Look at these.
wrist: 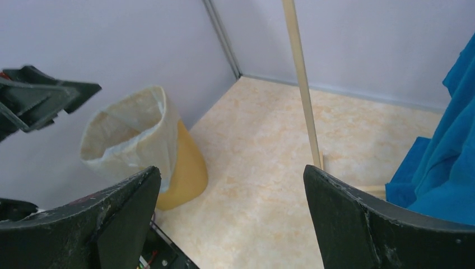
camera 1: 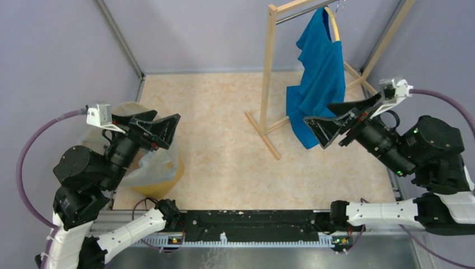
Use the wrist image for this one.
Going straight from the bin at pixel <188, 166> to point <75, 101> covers 34.7 centimeters.
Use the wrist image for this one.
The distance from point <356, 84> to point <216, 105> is 54.6 centimeters.
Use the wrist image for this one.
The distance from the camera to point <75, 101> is 42.6 centimeters.
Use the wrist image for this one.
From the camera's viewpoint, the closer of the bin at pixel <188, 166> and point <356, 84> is the bin at pixel <188, 166>.
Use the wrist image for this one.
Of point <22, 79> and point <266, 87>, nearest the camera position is point <22, 79>.
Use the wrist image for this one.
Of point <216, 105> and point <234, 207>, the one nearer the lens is point <234, 207>.
